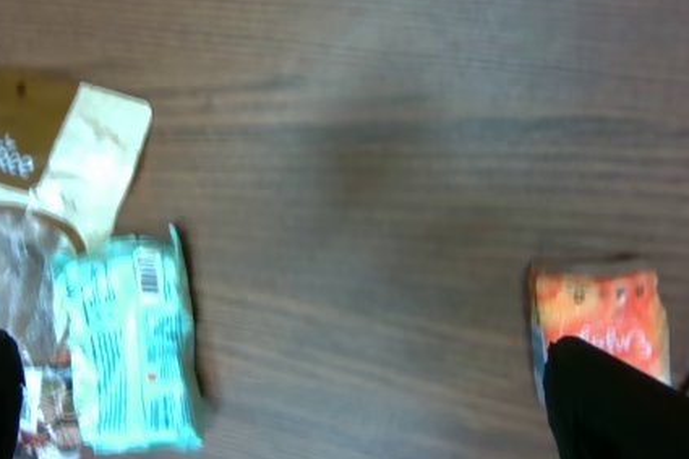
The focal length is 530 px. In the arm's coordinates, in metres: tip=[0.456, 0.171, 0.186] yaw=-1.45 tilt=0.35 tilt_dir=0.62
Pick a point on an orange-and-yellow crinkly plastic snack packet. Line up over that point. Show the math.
Orange-and-yellow crinkly plastic snack packet: pixel (597, 305)
Spot straight below the gripper: (358, 192)
Offset right in the picture ~ 0.111 m
Offset up in the picture ~ -0.043 m
Picture right, in the arm's axes = (cos(yaw), sin(yaw)) = (cos(-1.45), sin(-1.45)) = (0.121, -0.993)
Picture up, in the arm's axes = (-sin(yaw), cos(yaw)) = (0.993, 0.121)
Move = offset right * picture right + offset up * picture up = 0.111 * (0.121, -0.993) + (-0.043) * (0.993, 0.121) = (-0.029, -0.115) m
Goal = tip + move = (0.456, 0.171) + (-0.029, -0.115) = (0.427, 0.056) m
Distance to move = sqrt((-0.029)**2 + (-0.115)**2) = 0.119 m
Lined up to begin with (within 0.02 m)? 0.119 >= 0.02, so no
